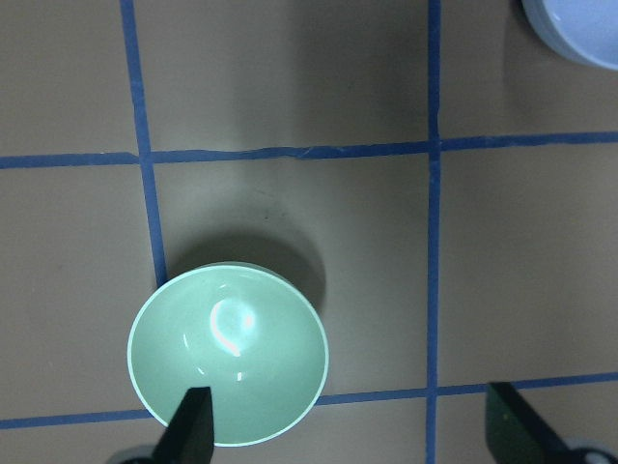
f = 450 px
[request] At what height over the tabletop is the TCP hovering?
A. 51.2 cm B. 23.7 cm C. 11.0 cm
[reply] B
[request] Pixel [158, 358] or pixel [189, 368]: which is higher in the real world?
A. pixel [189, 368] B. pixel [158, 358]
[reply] B
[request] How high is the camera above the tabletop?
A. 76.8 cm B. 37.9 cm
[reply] B
